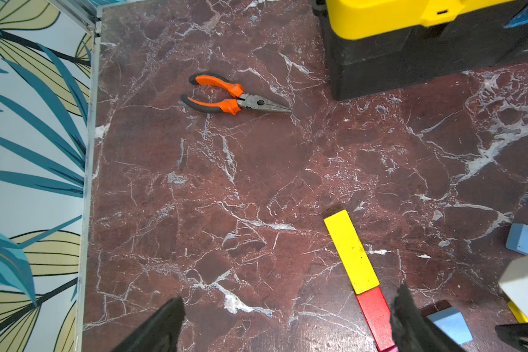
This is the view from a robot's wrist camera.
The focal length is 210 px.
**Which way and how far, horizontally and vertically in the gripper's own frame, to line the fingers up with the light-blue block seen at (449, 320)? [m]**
0.181 m to the right; 0.142 m down.

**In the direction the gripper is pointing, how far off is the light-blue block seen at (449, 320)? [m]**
Roughly 0.084 m.

